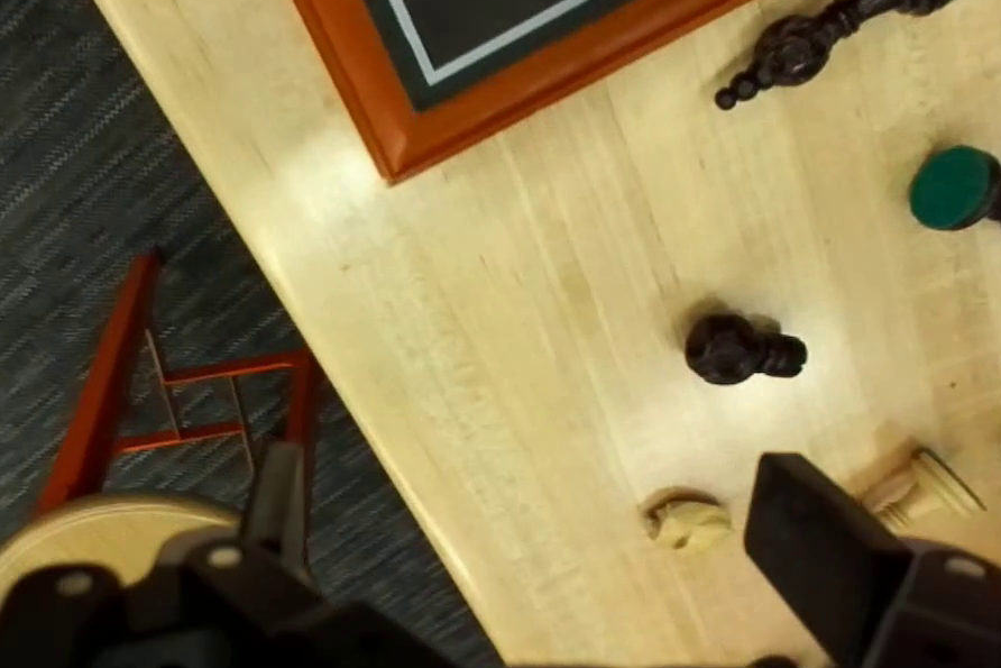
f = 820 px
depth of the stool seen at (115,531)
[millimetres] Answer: Depth: 734 millimetres.
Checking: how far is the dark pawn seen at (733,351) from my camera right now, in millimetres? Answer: 292 millimetres from the camera.
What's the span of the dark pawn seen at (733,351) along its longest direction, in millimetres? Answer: Around 43 millimetres, longest side.
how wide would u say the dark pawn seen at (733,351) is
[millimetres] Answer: Approximately 22 millimetres.
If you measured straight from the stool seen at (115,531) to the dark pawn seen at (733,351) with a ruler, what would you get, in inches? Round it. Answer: roughly 23 inches
